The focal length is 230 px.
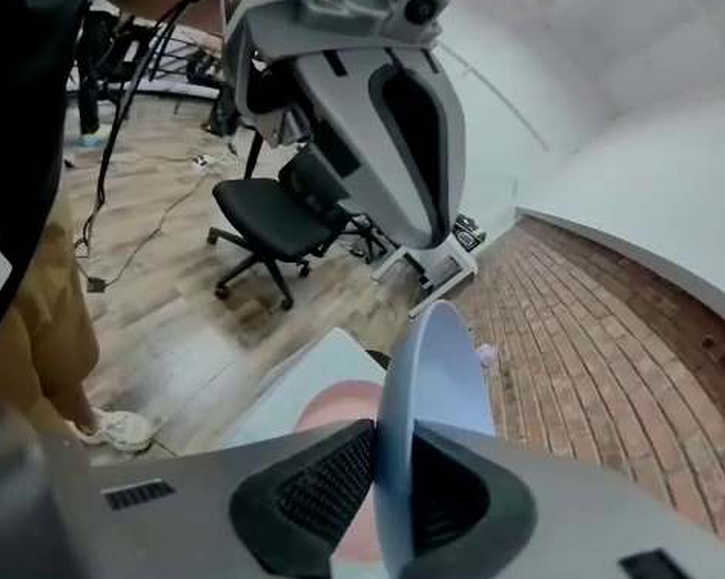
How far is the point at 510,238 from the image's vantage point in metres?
1.949

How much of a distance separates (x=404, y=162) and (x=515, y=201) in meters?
2.803

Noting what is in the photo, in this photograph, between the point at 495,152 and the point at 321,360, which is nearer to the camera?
the point at 321,360

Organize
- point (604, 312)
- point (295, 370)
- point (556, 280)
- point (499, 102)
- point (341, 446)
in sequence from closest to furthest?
1. point (341, 446)
2. point (295, 370)
3. point (604, 312)
4. point (556, 280)
5. point (499, 102)

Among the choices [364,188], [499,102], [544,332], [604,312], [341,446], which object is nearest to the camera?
[341,446]

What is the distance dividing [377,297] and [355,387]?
5.540 ft

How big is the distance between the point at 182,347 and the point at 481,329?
147.0cm

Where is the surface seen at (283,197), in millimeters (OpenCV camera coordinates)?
(-431, -499, 1211)

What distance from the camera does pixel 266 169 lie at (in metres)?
2.085

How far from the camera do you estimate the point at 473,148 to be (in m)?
2.157

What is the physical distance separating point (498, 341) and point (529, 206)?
1.493m

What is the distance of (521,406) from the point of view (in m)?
0.593

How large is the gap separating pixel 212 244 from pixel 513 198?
277.9 centimetres

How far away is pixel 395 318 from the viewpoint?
1.984m

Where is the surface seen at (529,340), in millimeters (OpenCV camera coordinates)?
(682, 201, 800)

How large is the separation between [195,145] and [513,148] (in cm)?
308.1

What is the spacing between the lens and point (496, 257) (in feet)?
6.149

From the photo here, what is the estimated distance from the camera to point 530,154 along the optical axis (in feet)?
6.456

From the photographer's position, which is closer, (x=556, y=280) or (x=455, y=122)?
(x=455, y=122)

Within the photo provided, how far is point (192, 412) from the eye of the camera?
738mm

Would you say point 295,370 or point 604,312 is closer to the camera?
point 295,370

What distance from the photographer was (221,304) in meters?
1.106

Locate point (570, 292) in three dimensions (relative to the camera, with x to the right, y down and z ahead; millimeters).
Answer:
(895, -3, 781)
